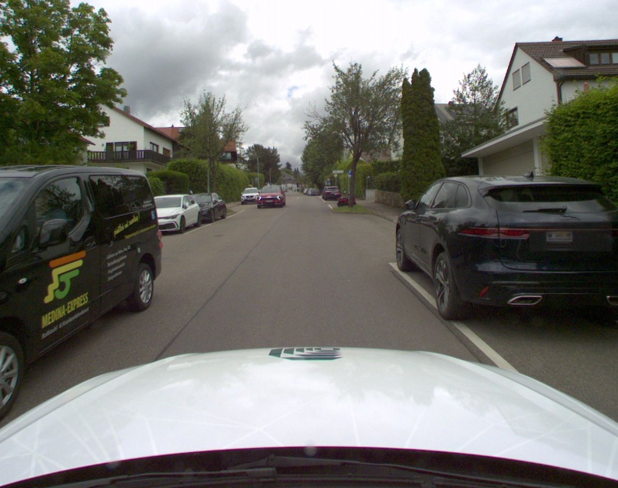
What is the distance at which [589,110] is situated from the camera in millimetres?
7424

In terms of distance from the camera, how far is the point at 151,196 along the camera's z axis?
19.9ft

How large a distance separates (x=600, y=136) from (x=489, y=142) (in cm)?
1255

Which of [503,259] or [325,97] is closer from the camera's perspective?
[503,259]

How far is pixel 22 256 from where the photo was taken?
3369 millimetres

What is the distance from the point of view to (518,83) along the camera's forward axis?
108ft

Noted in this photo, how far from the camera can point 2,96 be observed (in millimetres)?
13673

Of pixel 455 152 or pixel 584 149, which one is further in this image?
pixel 455 152

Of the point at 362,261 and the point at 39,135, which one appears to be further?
the point at 39,135

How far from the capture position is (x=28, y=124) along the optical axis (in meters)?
16.1

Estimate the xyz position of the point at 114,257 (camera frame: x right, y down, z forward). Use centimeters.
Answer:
(-210, 13, 470)

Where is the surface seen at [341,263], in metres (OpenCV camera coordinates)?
(0.64, 0.36, 8.90)

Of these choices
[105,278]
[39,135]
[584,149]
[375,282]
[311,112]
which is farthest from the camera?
[311,112]

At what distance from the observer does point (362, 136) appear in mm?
27622

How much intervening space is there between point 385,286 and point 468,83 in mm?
19745

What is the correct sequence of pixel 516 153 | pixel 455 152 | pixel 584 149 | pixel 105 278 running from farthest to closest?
pixel 455 152
pixel 516 153
pixel 584 149
pixel 105 278

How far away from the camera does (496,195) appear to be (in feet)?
15.0

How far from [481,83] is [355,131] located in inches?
286

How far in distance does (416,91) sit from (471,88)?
11.2 ft

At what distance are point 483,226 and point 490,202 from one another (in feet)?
1.08

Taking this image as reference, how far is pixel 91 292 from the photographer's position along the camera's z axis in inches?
169

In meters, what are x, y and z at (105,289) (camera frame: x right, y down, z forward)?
(-2.15, 0.46, 4.65)

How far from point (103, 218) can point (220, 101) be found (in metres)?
24.0
